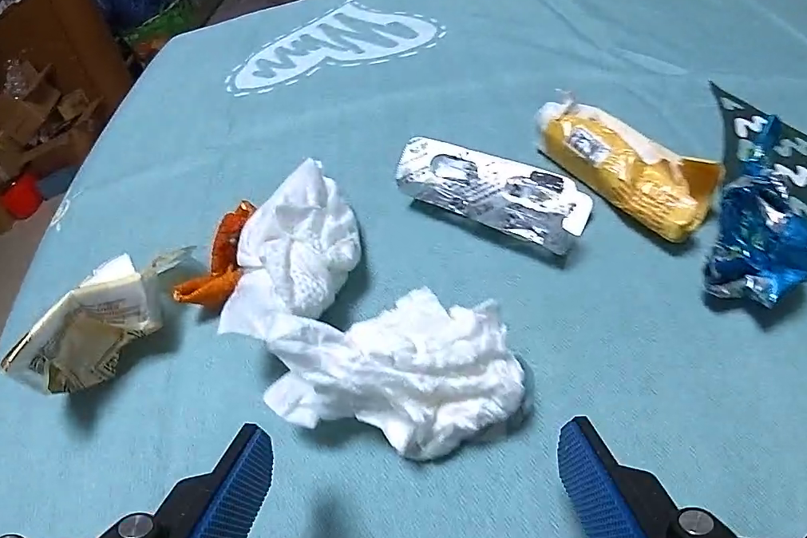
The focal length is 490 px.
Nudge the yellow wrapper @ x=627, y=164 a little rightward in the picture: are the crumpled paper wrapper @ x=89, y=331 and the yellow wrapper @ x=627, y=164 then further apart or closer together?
Further apart
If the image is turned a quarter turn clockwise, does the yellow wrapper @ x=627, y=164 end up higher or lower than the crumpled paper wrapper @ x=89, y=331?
Lower
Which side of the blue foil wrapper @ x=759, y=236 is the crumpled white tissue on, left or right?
Left
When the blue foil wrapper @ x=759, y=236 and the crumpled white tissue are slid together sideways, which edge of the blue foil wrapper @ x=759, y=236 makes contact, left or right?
Left
